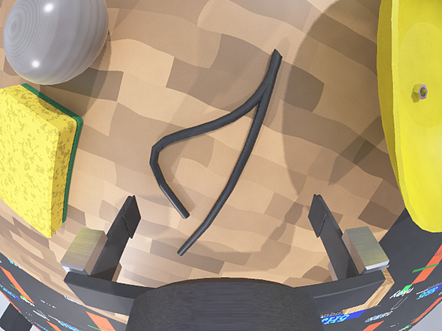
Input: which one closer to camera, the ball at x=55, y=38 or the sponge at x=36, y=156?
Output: The ball
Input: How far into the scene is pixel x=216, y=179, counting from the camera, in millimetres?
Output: 132 mm
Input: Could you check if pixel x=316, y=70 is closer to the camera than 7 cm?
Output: Nope
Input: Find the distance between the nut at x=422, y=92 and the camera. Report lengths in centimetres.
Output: 9 cm
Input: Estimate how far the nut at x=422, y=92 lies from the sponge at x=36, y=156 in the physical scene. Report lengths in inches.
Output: 10 in
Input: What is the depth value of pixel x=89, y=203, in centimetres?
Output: 15 cm
